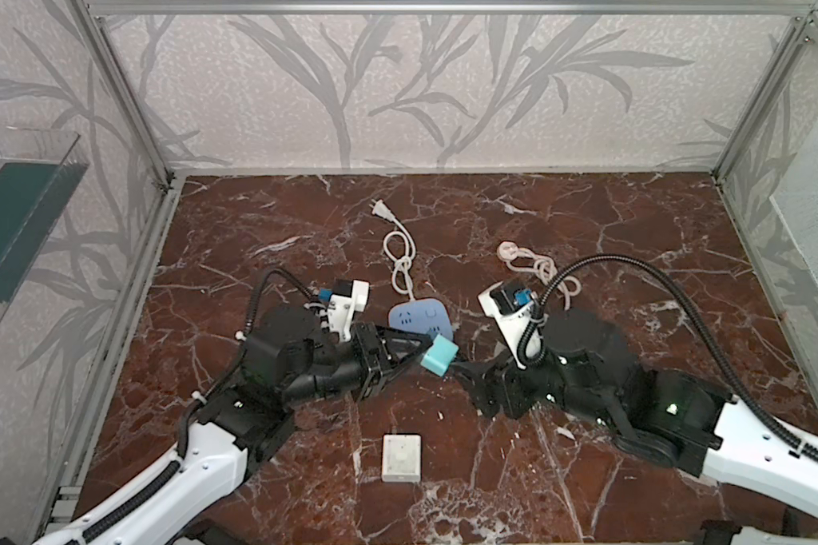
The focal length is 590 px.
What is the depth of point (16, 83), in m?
0.841
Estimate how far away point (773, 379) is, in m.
0.948
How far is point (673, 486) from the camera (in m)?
0.841
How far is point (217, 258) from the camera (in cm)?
110.9
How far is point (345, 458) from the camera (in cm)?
86.8
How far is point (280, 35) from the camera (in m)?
1.036
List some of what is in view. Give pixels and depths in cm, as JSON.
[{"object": "white charger adapter", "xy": [402, 463], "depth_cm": 83.5}, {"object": "white plug cable", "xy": [399, 247], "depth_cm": 111.5}]
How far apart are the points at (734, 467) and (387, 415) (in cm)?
52.8
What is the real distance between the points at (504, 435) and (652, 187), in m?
0.632
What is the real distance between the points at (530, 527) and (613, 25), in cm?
82.3
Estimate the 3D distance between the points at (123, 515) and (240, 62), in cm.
80.9
